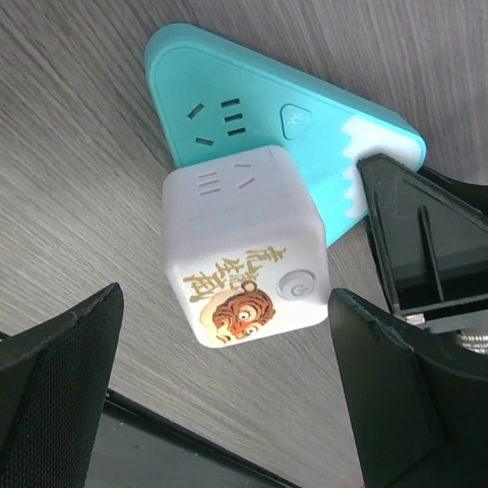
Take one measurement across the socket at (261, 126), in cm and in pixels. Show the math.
Actual size ~ 10.5 cm
Opposite edges: (146, 66), (359, 177)
Size in pixels = sqrt((359 - 146)**2 + (177 - 66)**2) = 240 px
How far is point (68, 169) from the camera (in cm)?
18.5
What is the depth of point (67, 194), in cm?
19.2
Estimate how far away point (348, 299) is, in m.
0.132
